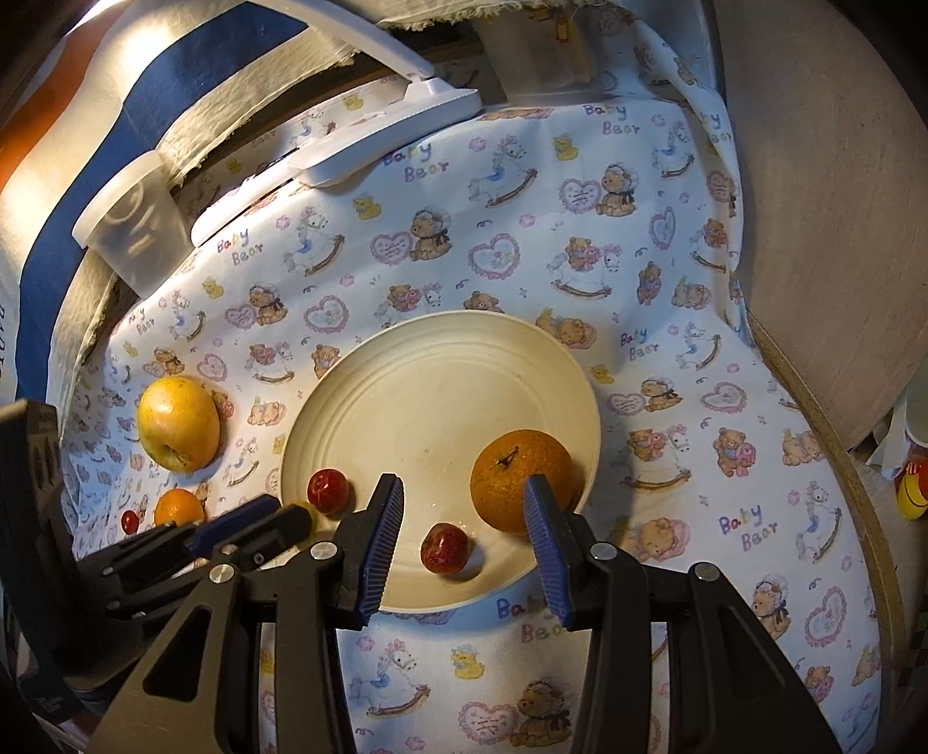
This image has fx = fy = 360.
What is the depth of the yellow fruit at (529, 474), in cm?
16.2
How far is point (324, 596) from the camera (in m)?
0.062
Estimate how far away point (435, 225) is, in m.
0.214
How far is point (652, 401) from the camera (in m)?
0.220
